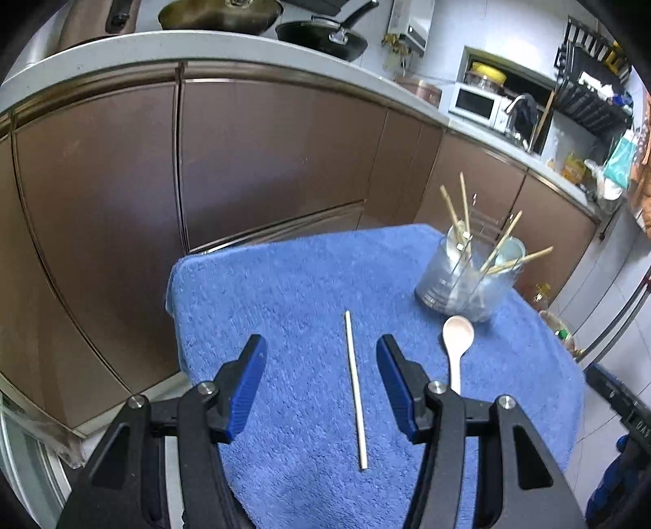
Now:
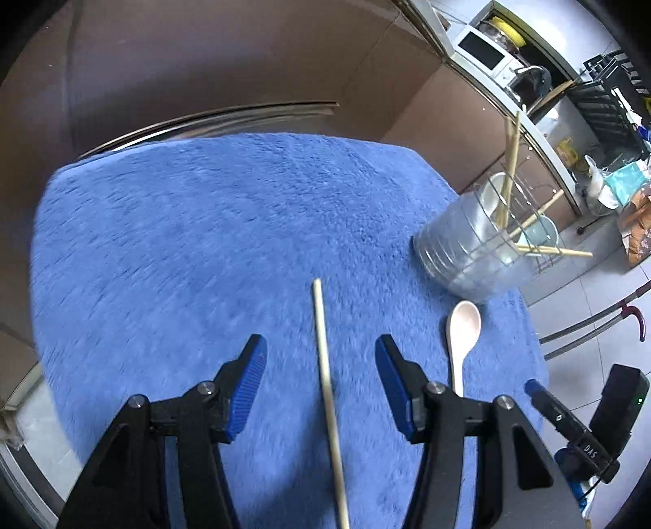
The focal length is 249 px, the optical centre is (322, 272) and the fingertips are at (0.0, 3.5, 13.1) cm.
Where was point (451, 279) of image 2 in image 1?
[445, 305]
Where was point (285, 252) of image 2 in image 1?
[329, 300]
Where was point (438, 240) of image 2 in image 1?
[428, 280]
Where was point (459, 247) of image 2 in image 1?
[443, 279]
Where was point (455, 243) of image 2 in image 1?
[439, 277]
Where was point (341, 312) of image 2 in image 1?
[362, 328]
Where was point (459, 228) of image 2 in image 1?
[438, 268]
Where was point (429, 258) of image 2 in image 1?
[427, 295]
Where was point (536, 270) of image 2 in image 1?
[514, 280]
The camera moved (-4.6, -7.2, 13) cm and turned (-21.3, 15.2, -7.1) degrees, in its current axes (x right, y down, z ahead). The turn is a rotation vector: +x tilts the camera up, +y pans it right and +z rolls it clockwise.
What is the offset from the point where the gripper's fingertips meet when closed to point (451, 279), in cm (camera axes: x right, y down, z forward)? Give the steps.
Match in image 1: (445, 305)
Lens distortion: small
With the camera's turn undone = (445, 305) rotated by (21.3, -15.2, 7.1) degrees = (372, 222)
Shift in x = 372 - 451 = -79 px
Pixels from centre = 372 - 322 = 50 px
Depth = (focal length * move right - pixels from centre * move ahead) / shift = (249 * (-4.6) - 50 * 13) / (-79) = (-1145.4 - 650) / (-79) = -1795.4 / (-79) = 22.7 cm
Right of the camera ~ 13.0 cm
Down from the camera ~ 0.6 cm
Offset = (right, down, depth) - fingertips = (13.0, 0.6, 22.7) - (0.0, 3.5, 13.1) = (13.0, -2.9, 9.6) cm
Is that point where the fingertips would close? no
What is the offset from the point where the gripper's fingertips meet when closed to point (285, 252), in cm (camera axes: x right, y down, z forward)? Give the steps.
Match in image 1: (329, 300)
Lens distortion: small
With the camera's turn undone = (329, 300) rotated by (21.3, -15.2, 7.1) degrees = (263, 201)
Shift in y = 201 - 252 = -51 px
Pixels from centre = 201 - 272 = -71 px
Depth = (focal length * move down - pixels from centre * move ahead) / shift = (249 * (-7.2) - (-71) * 13) / (-51) = (-1792.8 - (-923)) / (-51) = -869.8 / (-51) = 17.1 cm
Right of the camera = (x - centre x) * depth / focal length = (285 - 322) * 17.1 / 249 = -2.5 cm
Down from the camera = (y - centre y) * depth / focal length = (252 - 272) * 17.1 / 249 = -1.4 cm
Offset = (right, down, depth) - fingertips = (-2.5, -1.4, 17.1) - (0.0, 3.5, 13.1) = (-2.5, -4.9, 4.0) cm
Is that point where the fingertips would close? no
